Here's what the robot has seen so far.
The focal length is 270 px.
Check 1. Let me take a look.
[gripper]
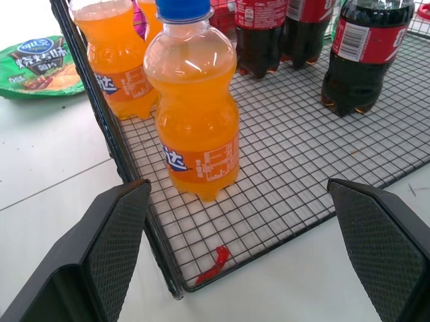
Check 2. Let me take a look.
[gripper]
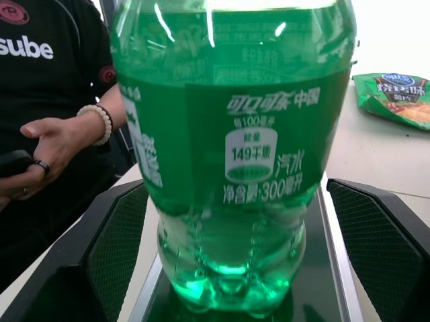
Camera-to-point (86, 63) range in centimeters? about 58.2 cm
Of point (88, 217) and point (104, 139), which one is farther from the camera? point (104, 139)
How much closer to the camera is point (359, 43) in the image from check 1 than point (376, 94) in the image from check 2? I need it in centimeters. 17.3 cm
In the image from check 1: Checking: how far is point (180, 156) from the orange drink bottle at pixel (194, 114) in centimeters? about 3.5 cm
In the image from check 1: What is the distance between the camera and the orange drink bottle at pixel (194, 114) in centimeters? about 16.8 cm
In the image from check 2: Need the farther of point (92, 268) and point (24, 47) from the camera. point (24, 47)
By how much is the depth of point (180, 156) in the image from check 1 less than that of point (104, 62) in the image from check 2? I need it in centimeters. 41.0 cm
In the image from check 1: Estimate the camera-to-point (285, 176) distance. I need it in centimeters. about 24.2 cm
